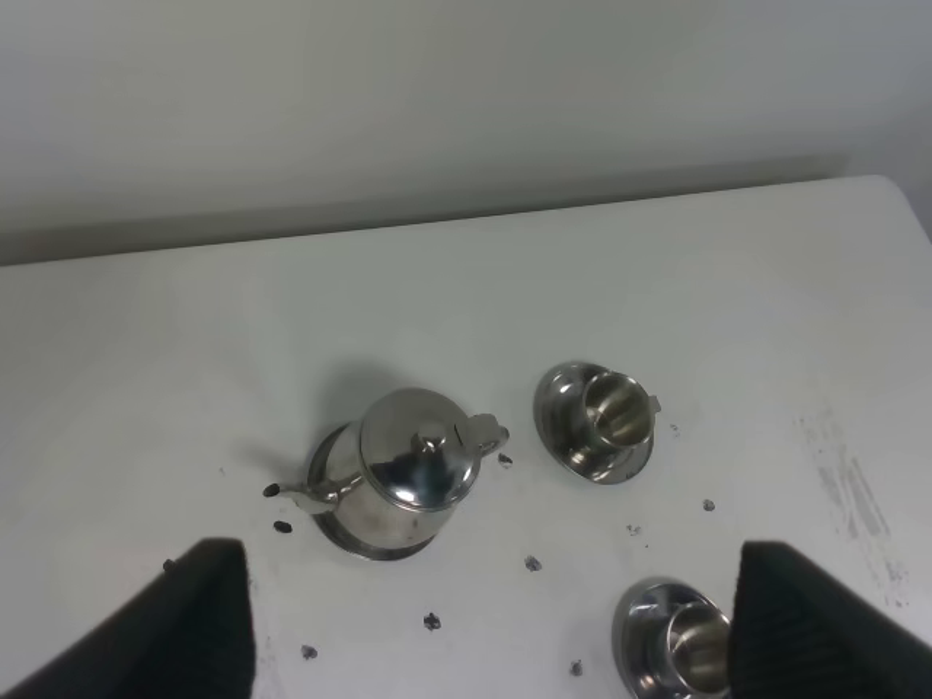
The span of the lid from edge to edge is 6.6 cm.
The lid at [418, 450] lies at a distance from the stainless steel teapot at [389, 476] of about 2.1 cm.
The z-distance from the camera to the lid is 47.5 cm.
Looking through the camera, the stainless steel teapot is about 46.9 cm away.
